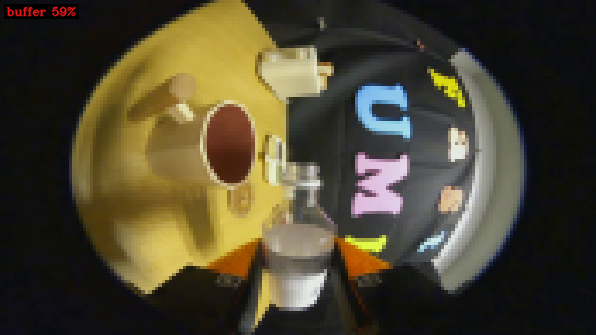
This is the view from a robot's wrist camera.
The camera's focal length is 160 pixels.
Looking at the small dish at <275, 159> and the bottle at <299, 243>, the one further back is the small dish.
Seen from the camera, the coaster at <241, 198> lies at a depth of 271 mm.
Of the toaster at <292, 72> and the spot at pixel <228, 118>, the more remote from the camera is the toaster at <292, 72>.
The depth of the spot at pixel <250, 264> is 85 mm.
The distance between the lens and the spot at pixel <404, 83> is 588 mm.
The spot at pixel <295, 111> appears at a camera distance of 723 mm.
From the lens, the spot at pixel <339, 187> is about 732 mm away.
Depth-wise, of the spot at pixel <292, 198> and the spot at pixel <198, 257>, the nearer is the spot at pixel <292, 198>.
